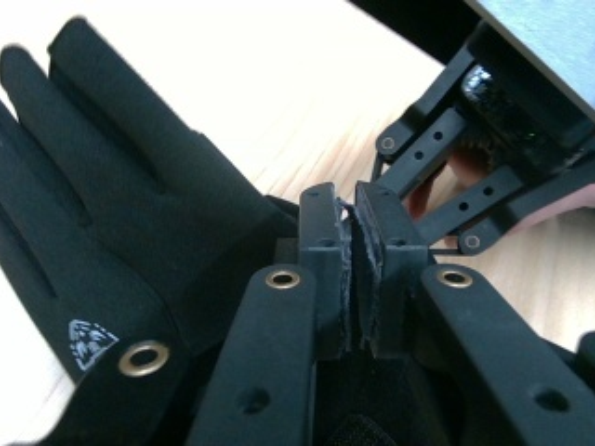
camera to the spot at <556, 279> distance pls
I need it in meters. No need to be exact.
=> 0.24 meters
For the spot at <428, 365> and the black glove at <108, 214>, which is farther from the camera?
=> The black glove at <108, 214>
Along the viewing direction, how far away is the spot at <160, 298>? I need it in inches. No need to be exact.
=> 6 inches
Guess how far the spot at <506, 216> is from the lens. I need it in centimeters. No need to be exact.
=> 14 centimeters
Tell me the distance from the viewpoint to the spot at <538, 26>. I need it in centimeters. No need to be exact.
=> 9 centimeters
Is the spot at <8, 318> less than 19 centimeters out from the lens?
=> Yes
